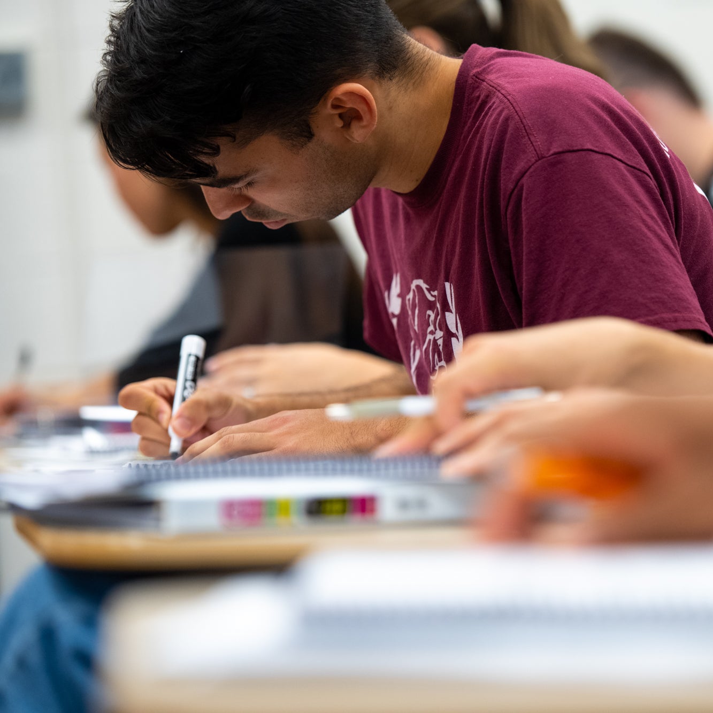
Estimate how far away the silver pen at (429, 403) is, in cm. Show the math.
Edge pixels: (326, 410), (539, 396)
Real size across the line of sight ≈ 13.7 cm
Apparent size = √((539 - 326)² + (410 - 396)²) = 213 px
Focal length ≈ 3060 px
Distance from the camera = focal length · real size / apparent size = 3060 · 13.7 / 213 = 196.8 cm
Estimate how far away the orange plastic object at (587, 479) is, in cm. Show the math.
Edge pixels: (519, 472), (640, 481)
Real size across the line of sight ≈ 6.8 cm
Apparent size = √((640 - 519)² + (481 - 472)²) = 121 px
Distance from the camera = focal length · real size / apparent size = 3060 · 6.8 / 121 = 172.0 cm
